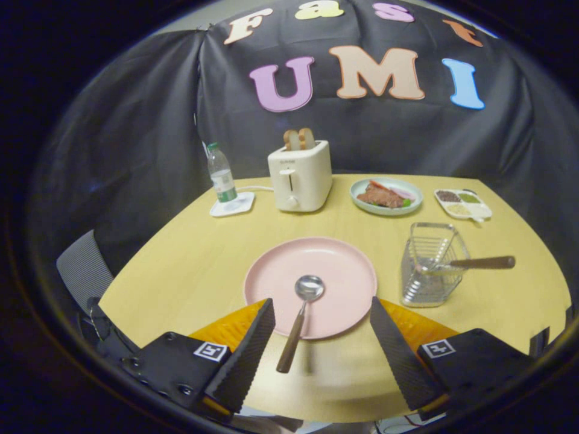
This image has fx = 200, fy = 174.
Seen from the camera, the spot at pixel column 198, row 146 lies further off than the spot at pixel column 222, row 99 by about 17.7 centimeters.
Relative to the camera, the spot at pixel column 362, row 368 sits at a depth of 15.6 centimeters.
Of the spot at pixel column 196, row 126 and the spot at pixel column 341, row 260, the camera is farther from the spot at pixel column 196, row 126.
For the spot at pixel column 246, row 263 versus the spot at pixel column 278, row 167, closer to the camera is the spot at pixel column 246, row 263.
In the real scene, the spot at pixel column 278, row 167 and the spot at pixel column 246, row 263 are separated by 26.1 centimeters, point to point.
